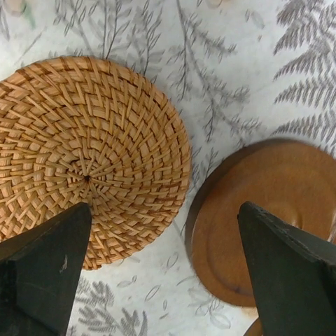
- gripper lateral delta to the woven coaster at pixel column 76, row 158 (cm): 4.1 to the left
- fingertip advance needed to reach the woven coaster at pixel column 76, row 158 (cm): 1.5
